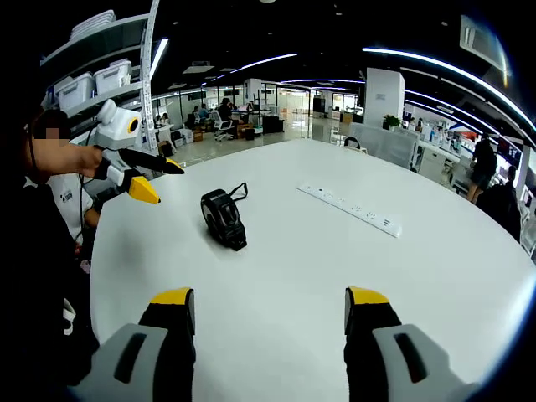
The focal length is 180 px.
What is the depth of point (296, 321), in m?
0.189
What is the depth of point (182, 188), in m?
0.506
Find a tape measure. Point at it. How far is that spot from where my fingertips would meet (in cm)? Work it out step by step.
Where the fingertips would meet: at (276, 287), depth ~ 12.5 cm
Tape measure: at (223, 219), depth ~ 27.9 cm
Forward = object depth - fingertip depth = 27.9 - 12.5 = 15.4 cm
Right of the fingertips ~ -8.1 cm
Down from the fingertips ~ -4.0 cm
Straight-line distance = sqrt(forward**2 + right**2 + down**2) = sqrt(15.4**2 + (-8.1)**2 + (-4.0)**2) = 17.9 cm
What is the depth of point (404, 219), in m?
0.357
